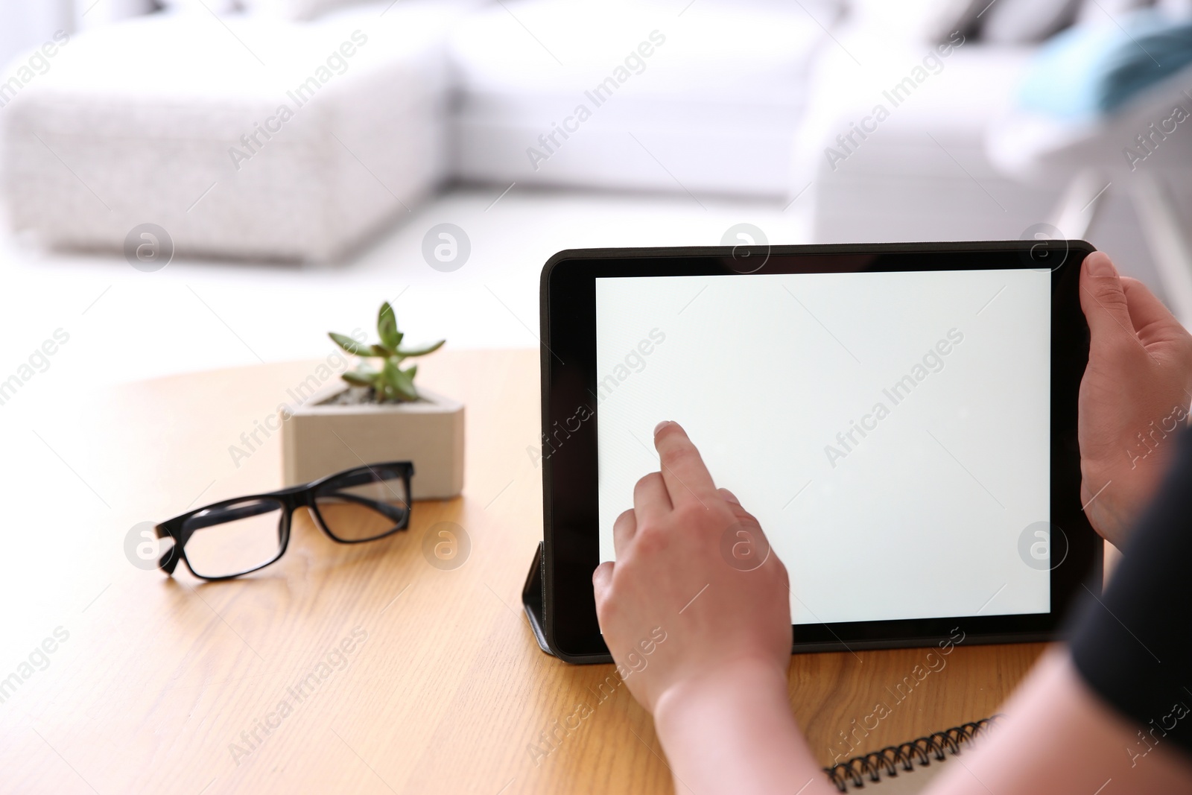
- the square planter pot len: 10 centimetres
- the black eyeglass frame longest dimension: 13 centimetres
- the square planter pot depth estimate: 87 centimetres
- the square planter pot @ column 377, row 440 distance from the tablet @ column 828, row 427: 27 centimetres
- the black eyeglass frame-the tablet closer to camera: the tablet
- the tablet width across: 24 centimetres
